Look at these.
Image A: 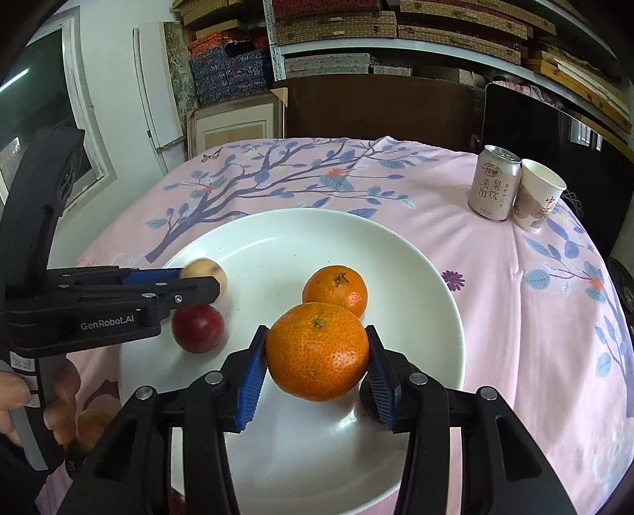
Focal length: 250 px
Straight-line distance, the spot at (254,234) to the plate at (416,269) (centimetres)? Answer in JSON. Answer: {"result_cm": 15.8}
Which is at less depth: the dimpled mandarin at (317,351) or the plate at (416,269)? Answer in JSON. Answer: {"result": "dimpled mandarin"}
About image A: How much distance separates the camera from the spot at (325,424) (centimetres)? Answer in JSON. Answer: {"result_cm": 12.8}
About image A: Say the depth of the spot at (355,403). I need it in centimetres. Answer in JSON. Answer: {"result_cm": 13.6}
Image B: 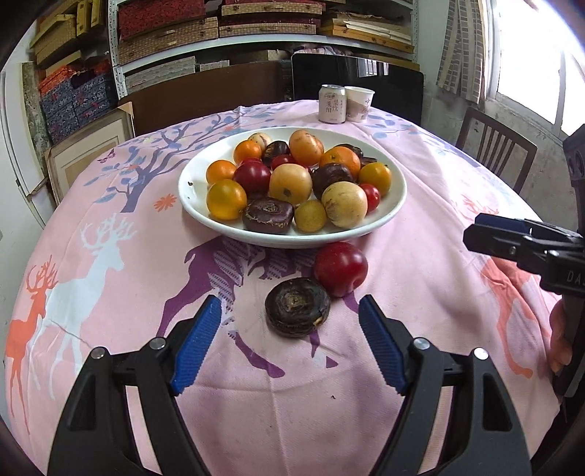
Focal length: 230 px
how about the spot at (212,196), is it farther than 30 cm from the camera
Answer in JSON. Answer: {"result": false}
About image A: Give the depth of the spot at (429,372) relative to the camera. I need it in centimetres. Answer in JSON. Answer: {"result_cm": 13.0}
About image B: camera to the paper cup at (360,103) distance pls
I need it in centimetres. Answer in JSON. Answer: {"result_cm": 43.4}
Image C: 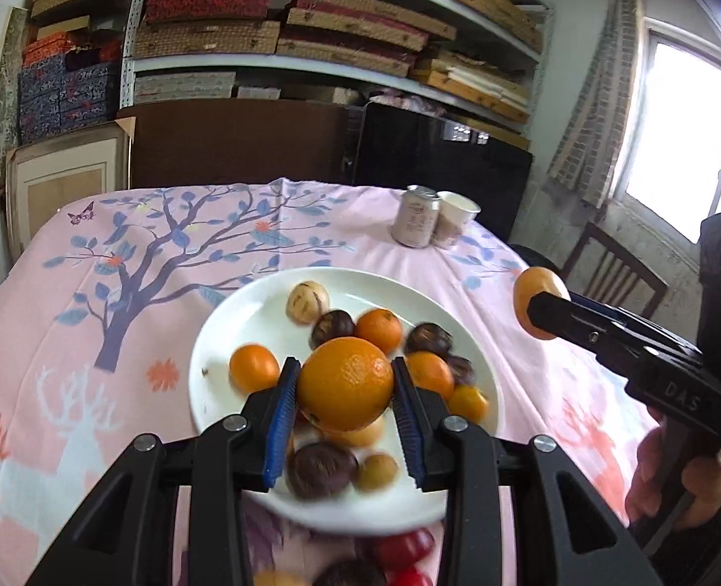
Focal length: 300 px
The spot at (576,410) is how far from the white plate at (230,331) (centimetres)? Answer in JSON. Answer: {"result_cm": 38.8}
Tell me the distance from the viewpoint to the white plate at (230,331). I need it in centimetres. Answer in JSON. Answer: {"result_cm": 24.2}
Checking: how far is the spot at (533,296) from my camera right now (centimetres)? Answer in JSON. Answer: {"result_cm": 13.9}
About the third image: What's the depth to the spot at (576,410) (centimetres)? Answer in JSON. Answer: {"result_cm": 27.5}
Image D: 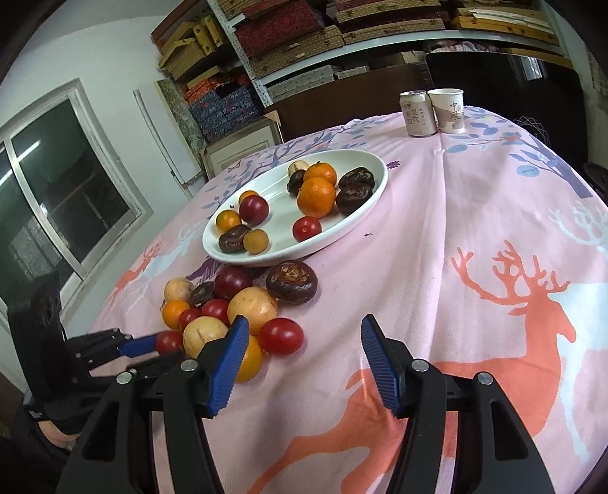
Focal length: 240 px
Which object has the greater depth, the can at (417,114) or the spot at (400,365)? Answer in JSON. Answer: {"result": "can at (417,114)"}
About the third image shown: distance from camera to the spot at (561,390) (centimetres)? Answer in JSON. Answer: {"result_cm": 29.7}
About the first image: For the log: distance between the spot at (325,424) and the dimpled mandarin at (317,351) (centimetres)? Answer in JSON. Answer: {"result_cm": 7.8}
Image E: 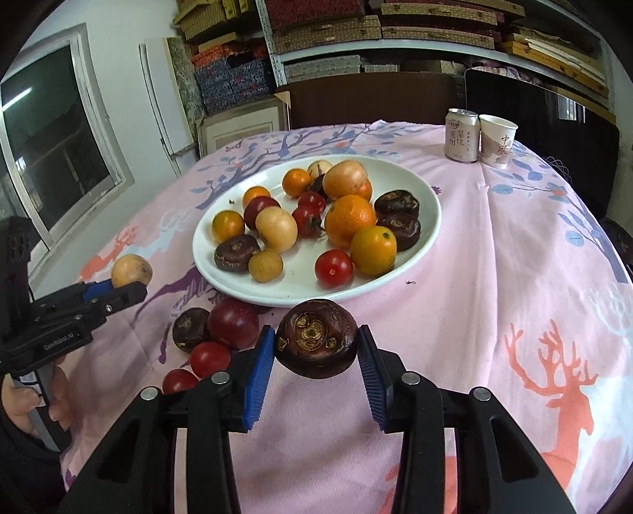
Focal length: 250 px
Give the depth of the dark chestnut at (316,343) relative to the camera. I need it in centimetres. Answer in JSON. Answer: {"result_cm": 10.6}
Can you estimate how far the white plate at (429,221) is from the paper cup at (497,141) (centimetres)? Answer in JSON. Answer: {"result_cm": 26.9}
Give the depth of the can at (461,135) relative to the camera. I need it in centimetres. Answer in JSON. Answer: {"result_cm": 32.6}
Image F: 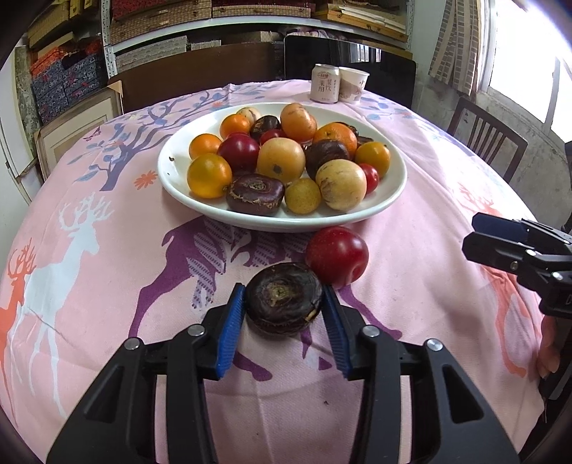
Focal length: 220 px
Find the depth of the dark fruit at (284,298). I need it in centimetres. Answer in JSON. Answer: {"result_cm": 10.6}
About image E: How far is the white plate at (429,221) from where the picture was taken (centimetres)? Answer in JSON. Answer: {"result_cm": 20.7}
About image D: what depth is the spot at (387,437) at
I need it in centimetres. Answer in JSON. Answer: {"result_cm": 8.9}
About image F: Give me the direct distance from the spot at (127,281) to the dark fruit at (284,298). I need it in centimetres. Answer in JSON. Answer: {"result_cm": 12.4}
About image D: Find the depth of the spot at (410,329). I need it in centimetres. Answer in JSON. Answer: {"result_cm": 13.5}
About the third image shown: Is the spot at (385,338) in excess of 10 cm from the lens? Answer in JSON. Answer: {"result": true}
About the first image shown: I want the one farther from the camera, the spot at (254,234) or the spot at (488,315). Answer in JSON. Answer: {"result": "spot at (254,234)"}
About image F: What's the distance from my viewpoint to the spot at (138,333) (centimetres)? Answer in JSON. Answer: {"result_cm": 11.2}
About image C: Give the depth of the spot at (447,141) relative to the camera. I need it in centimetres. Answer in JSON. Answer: {"result_cm": 114.5}
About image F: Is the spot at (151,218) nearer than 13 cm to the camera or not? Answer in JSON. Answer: {"result": false}
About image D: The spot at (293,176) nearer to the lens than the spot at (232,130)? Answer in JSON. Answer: {"result": true}
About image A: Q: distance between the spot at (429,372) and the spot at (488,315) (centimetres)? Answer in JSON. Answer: {"result_cm": 9.3}
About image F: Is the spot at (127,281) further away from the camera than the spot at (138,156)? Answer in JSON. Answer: {"result": false}
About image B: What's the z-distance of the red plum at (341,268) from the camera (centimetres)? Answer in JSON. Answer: {"result_cm": 14.6}
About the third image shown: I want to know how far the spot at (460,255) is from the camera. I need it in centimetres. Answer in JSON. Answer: {"result_cm": 50.3}
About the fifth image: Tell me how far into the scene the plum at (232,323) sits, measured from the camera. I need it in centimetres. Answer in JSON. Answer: {"result_cm": 16.0}
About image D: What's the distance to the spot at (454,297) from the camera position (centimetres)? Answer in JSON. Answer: {"result_cm": 13.9}
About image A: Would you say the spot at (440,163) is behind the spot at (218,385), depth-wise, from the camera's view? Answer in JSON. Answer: {"result": true}
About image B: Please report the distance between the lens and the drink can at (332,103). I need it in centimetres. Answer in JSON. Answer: {"result_cm": 43.0}
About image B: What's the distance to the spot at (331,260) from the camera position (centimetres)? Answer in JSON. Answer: {"result_cm": 14.9}
